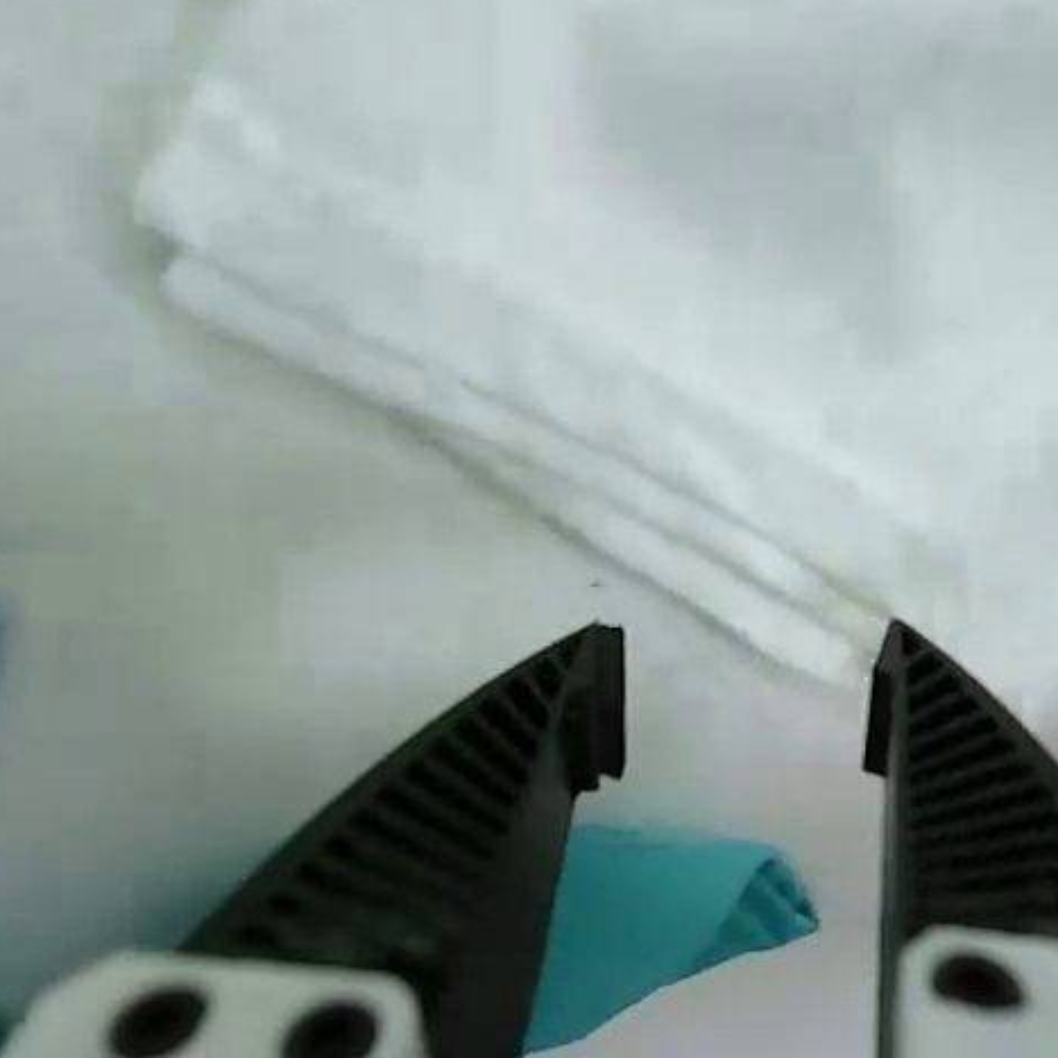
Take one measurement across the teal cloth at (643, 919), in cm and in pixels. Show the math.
True size ≈ 3.8 cm
Edge pixels: (599, 824), (674, 985)
Apparent size = √((674 - 599)² + (985 - 824)²) = 178 px
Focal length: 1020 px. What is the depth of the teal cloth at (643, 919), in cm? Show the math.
Distance from the camera = focal length · true size / apparent size = 1020 · 3.8 / 178 = 21.8 cm
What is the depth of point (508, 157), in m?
0.140
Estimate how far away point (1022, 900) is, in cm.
8.4
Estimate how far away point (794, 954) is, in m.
0.236
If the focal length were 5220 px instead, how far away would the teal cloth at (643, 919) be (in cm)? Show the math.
Distance from the camera = focal length · true size / apparent size = 5220 · 3.8 / 178 = 111.4 cm
